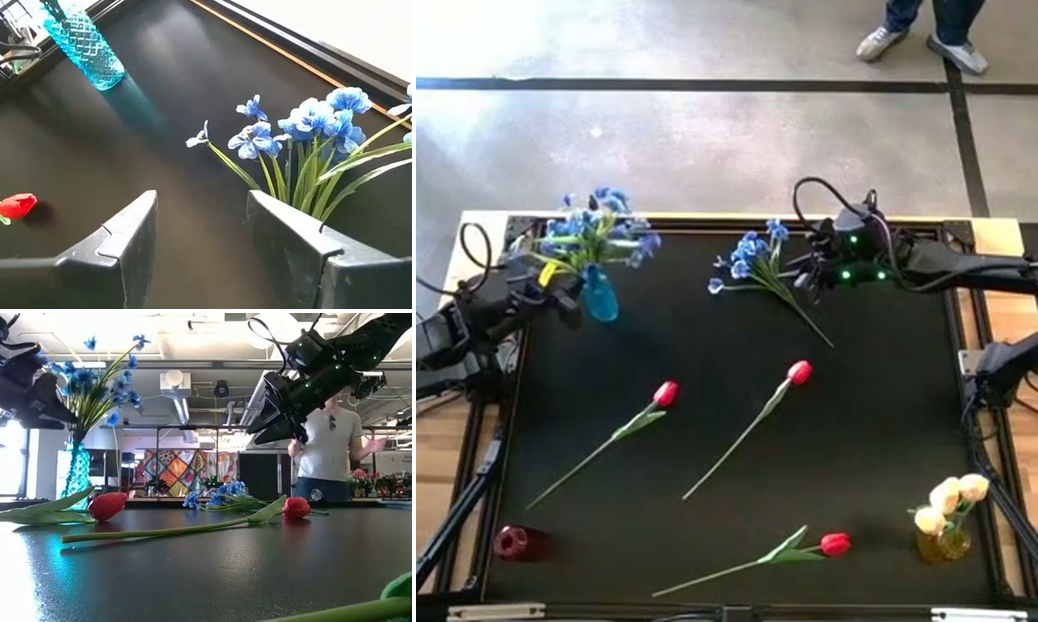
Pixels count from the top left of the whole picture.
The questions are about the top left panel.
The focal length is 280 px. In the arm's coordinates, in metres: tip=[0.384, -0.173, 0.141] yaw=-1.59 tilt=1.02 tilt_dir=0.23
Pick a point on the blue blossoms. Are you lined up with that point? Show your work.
Blue blossoms: at (314, 121)
Spot straight below the gripper: (261, 276)
Offset right in the picture ≈ 0.064 m
Offset up in the picture ≈ 0.101 m
Picture right, in the arm's axes = (cos(yaw), sin(yaw)) = (cos(-1.59), sin(-1.59)) = (-0.019, -1.000)
Picture up, in the arm's axes = (-sin(yaw), cos(yaw)) = (1.000, -0.019)
Move = offset right * picture right + offset up * picture up = 0.064 * (-0.019, -1.000) + 0.101 * (1.000, -0.019) = (0.100, -0.066) m
Goal = tip + move = (0.384, -0.173) + (0.100, -0.066) = (0.484, -0.239) m
Length of the move = sqrt(0.100^2 + (-0.066)^2) = 0.120 m
Lined up (within 0.02 m)? 0.120 >= 0.02, so no
